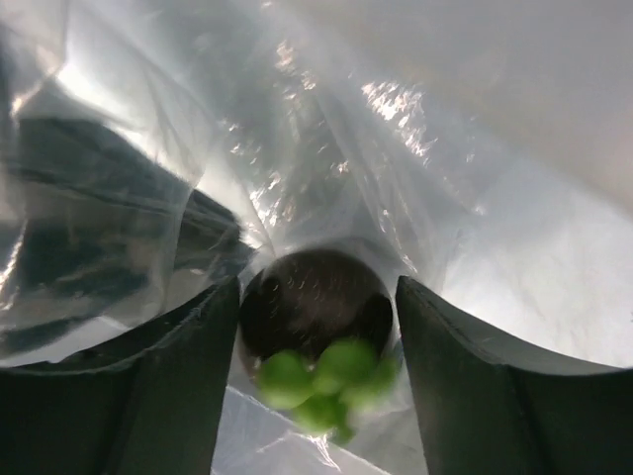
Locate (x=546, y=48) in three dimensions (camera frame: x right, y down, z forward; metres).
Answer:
(0.060, -0.049, 0.099)

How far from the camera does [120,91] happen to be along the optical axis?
0.154 m

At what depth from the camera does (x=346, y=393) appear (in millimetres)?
134

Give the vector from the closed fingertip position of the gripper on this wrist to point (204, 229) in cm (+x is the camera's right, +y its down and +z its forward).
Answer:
(-4.5, -2.0, 0.8)

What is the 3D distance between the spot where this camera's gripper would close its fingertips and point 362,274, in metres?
0.019

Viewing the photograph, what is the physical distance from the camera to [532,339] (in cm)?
16.8

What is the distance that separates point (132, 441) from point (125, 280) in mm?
82

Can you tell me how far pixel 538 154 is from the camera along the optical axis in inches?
4.60

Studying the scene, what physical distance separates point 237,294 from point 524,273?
4.34 inches

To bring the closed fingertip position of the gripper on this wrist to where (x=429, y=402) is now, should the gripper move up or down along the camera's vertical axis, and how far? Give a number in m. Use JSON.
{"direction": "down", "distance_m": 0.029}

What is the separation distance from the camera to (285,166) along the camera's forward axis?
16.0cm

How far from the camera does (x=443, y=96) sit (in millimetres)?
116

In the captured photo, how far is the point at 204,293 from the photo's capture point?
124 mm

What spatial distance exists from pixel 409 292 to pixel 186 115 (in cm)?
11.2

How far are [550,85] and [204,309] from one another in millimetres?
114

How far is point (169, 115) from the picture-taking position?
0.515 feet

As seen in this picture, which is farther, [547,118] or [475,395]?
[547,118]

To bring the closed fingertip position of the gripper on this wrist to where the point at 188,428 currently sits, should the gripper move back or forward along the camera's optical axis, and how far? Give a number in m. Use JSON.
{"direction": "back", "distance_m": 0.057}

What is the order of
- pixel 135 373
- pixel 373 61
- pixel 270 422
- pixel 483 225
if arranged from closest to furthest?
pixel 135 373 < pixel 373 61 < pixel 483 225 < pixel 270 422

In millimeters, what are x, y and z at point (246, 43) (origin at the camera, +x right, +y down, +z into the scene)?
(-24, -66, 130)

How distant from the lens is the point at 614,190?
0.378 feet

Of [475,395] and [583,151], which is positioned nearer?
[475,395]

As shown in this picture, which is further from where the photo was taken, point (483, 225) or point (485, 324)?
point (483, 225)

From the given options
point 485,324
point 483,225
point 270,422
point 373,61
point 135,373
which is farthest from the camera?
point 270,422

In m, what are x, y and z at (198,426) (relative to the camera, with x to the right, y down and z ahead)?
(-0.031, 0.050, 0.100)

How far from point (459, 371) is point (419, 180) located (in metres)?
0.075

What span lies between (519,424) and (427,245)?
10.4 cm
